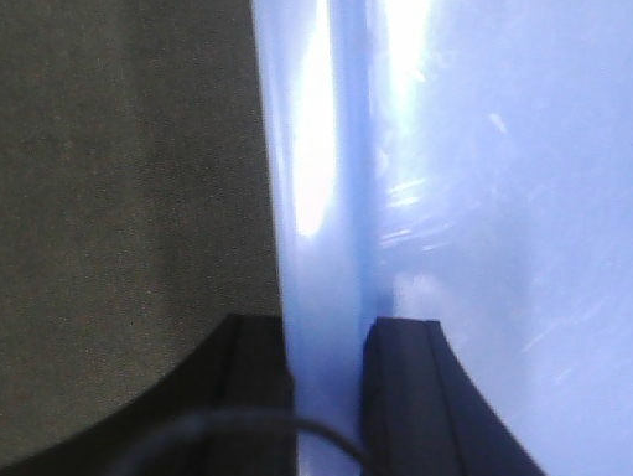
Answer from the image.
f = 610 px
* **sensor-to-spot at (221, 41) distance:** 26.0cm
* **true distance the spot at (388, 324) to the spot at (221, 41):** 18.7cm
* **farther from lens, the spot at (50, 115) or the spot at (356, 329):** The spot at (50, 115)
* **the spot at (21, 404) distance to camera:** 27.6cm
